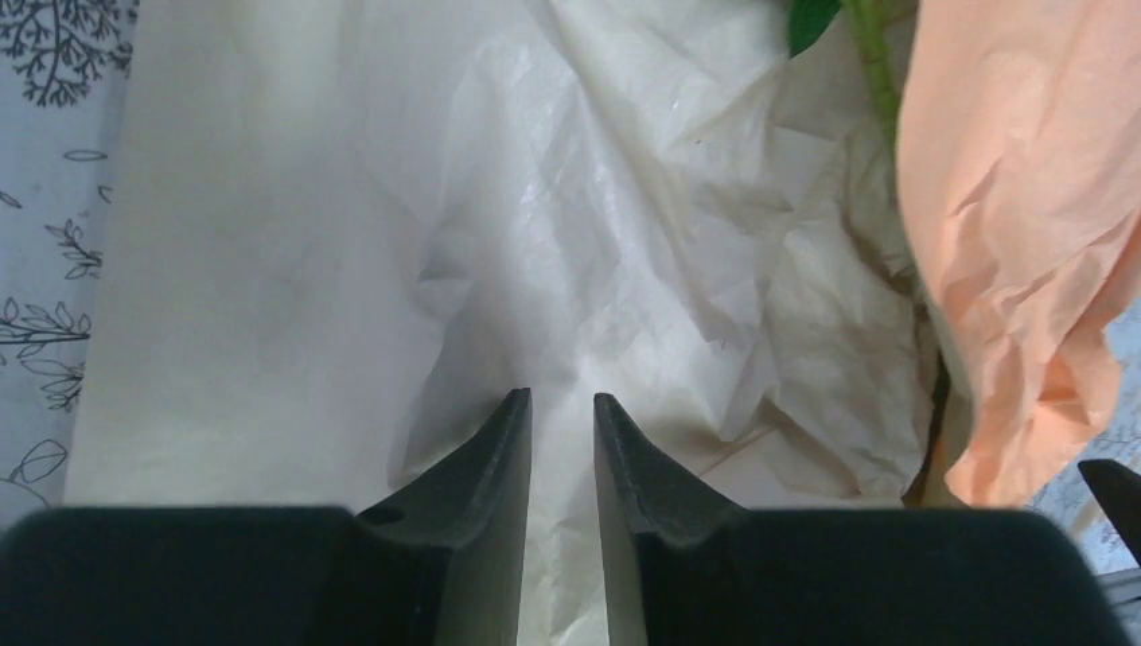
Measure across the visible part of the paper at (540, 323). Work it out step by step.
True size ~ 24.3 cm
Edge pixels: (96, 323), (915, 323)
Size in the image = 915 - 96 = 819 px
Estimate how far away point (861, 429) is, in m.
0.216
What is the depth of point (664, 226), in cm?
16.3
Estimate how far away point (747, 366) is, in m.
0.191
